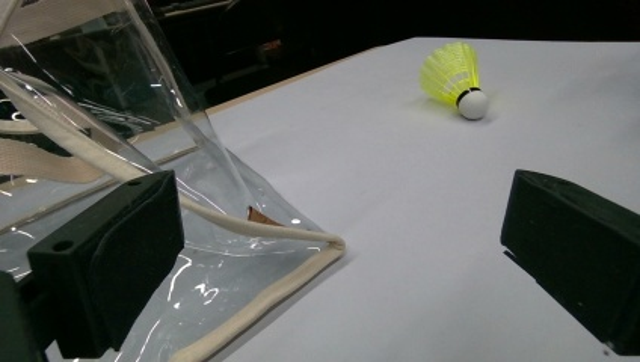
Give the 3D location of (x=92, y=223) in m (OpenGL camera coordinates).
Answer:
(-0.045, -0.008, -0.064)

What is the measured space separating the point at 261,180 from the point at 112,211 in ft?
0.71

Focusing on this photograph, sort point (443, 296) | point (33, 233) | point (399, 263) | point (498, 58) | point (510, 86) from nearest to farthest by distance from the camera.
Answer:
point (443, 296)
point (399, 263)
point (33, 233)
point (510, 86)
point (498, 58)

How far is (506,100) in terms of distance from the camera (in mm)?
352

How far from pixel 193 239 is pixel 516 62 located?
47.4 centimetres

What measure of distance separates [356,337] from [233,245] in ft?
0.34

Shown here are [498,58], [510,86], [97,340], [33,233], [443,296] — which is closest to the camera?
[97,340]

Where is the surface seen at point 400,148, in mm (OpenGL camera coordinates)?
(73, 30, -298)

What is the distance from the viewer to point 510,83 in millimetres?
390

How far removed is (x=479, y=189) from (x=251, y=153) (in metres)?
0.21

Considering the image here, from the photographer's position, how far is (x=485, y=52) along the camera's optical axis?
1.702 feet

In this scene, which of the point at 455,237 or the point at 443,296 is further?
the point at 455,237

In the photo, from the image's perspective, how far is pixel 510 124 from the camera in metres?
0.30

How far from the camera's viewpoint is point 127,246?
68 mm

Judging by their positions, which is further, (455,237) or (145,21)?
(145,21)

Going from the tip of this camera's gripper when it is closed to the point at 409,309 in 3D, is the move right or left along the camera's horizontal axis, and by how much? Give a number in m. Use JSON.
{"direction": "right", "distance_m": 0.034}

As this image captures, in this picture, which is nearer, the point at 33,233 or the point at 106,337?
the point at 106,337

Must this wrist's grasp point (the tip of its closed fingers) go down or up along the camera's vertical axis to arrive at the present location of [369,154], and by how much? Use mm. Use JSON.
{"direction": "up", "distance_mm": 26}

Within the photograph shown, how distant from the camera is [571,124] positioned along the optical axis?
11.38 inches

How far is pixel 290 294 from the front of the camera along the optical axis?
179 millimetres

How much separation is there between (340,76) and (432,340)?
44.4cm

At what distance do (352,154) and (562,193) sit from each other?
0.761 ft

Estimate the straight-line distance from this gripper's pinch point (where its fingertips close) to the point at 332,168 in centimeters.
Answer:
17.5

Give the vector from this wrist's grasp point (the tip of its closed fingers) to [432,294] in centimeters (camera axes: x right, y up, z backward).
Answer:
(4.7, -5.6, -5.5)

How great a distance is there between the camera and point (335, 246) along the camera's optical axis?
19.5 cm

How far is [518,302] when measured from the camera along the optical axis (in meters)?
0.16

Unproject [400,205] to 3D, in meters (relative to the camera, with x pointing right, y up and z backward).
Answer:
(0.056, -0.017, -0.230)
